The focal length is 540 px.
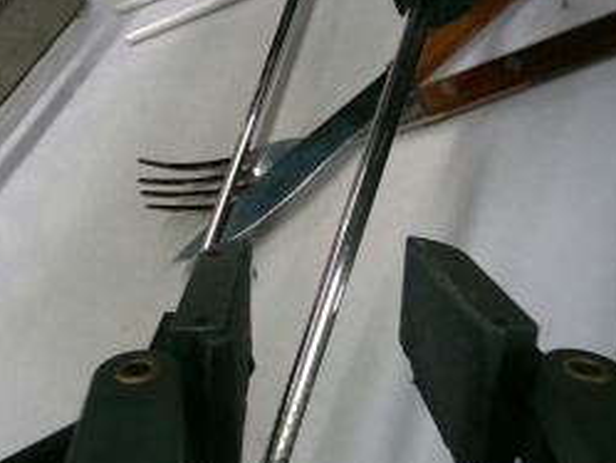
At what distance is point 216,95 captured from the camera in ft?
0.71

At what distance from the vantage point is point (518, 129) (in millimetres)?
198

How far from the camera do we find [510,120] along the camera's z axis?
0.656 feet

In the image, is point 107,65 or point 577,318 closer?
point 577,318

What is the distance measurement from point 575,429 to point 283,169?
140 millimetres

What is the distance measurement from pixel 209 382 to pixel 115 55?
0.20m

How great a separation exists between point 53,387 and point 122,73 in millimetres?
131

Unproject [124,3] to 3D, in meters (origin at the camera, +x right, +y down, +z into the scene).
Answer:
(-0.083, -0.103, 0.242)

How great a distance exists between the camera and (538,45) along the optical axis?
0.665 ft

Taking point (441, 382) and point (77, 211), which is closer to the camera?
point (441, 382)

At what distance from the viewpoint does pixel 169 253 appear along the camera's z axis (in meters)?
0.18

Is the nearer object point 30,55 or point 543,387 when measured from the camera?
point 543,387

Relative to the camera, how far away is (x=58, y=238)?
0.19 m

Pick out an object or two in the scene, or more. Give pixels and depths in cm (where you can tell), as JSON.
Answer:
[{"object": "fork", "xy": [186, 179], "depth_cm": 19.3}, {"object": "knife", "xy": [305, 169], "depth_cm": 18.6}, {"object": "thin metal rod", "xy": [342, 253]}]

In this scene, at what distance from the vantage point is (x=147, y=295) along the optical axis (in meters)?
0.18

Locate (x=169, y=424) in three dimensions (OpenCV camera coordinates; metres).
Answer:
(-0.015, 0.021, 0.058)

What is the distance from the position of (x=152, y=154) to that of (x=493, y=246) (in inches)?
5.01

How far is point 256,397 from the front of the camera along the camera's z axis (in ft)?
0.52
